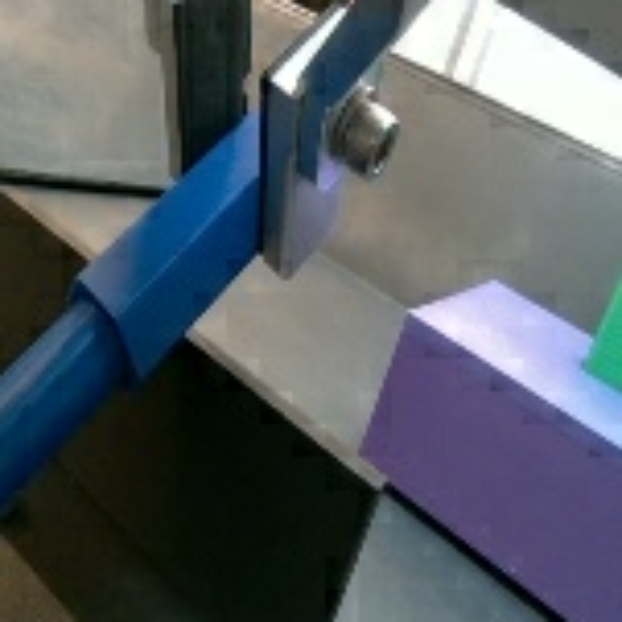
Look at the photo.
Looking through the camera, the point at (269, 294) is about 41cm away.
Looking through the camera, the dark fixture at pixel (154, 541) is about 15cm away.
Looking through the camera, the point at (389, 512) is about 25cm away.
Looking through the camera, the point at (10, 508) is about 14cm away.
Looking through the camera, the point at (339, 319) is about 45cm away.
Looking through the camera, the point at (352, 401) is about 33cm away.
